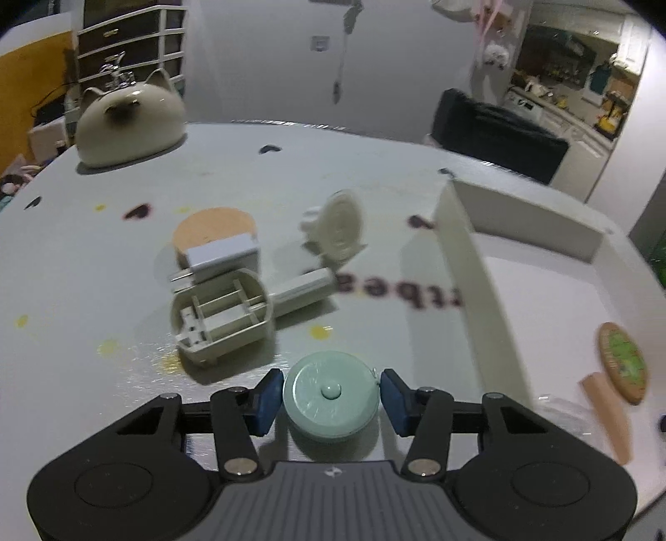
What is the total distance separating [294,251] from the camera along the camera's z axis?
0.811 ft

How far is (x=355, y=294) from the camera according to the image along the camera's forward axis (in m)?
0.227

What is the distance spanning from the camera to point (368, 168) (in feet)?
1.211

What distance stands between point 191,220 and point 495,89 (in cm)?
112.1

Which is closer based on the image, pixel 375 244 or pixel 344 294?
pixel 344 294

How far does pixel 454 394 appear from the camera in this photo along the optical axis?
183 mm

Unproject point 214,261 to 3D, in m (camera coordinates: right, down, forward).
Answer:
(-0.073, -0.027, 0.182)

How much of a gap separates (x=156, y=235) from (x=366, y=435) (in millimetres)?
232

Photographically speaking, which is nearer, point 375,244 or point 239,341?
point 239,341

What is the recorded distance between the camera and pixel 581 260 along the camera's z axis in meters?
0.326

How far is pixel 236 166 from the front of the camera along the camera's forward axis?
0.331 m

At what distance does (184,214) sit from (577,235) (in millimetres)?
459

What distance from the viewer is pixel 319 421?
4.96 inches

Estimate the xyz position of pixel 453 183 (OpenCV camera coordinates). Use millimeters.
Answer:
(120, -119, 274)

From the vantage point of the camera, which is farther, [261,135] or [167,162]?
[261,135]

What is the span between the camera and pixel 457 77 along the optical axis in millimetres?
776

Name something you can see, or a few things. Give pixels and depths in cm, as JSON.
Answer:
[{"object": "white tray", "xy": [479, 266], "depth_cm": 20.6}, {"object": "open beige case", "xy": [221, 321], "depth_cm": 17.6}, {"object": "bench", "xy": [125, 200], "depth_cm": 26.9}, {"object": "cream reel", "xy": [339, 227], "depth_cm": 23.4}, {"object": "mint-green round disc", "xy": [331, 393], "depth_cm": 13.3}, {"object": "white plug adapter", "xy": [225, 260], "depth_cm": 18.5}]

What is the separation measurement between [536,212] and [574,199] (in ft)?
1.199
